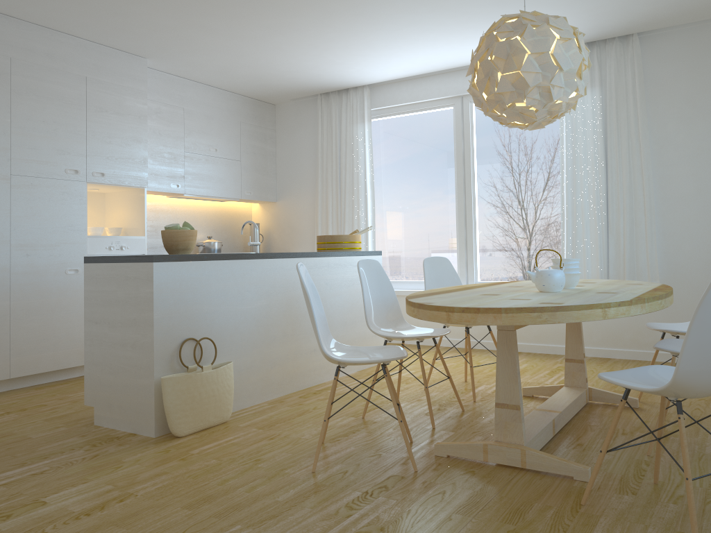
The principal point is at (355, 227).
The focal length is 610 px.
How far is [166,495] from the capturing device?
7.95 feet

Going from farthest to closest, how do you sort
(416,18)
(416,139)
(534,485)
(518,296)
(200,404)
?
1. (416,139)
2. (416,18)
3. (200,404)
4. (518,296)
5. (534,485)

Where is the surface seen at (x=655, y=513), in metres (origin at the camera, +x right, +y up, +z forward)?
(1.06, -1.01, 2.16)

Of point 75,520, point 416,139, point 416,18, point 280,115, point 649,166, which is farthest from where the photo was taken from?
point 280,115

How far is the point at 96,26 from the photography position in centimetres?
469

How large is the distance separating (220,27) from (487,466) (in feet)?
12.1

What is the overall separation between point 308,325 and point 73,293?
1920 millimetres

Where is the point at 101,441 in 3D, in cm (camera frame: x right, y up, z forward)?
(-131, -110, 315)

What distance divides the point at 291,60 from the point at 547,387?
355 centimetres

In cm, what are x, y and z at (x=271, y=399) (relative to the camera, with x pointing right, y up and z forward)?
(-55, -111, 397)

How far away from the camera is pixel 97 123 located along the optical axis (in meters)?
5.02

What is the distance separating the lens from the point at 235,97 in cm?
669

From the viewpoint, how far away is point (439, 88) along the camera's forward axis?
20.1 ft

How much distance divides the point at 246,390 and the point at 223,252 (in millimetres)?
3398

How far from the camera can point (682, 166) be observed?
16.2 ft

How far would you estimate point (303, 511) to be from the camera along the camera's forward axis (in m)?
2.24

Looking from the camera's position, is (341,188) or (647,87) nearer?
(647,87)

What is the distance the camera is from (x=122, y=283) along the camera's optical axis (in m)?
3.36

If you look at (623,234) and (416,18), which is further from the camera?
(623,234)

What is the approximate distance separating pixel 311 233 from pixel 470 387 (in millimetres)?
3185

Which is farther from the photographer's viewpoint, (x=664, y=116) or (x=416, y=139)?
(x=416, y=139)

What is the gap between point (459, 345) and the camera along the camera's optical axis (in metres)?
5.94

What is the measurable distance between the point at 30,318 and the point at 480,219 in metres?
3.95
